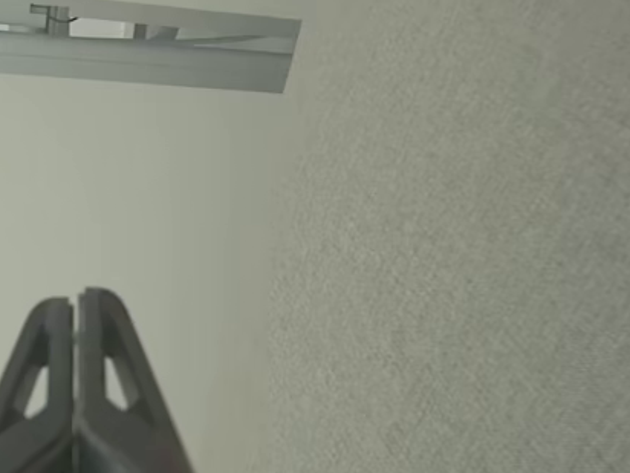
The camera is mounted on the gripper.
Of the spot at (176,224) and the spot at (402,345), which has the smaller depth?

spot at (402,345)

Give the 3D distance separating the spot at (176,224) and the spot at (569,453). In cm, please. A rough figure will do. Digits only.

59

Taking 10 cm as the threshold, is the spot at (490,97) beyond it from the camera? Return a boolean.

True

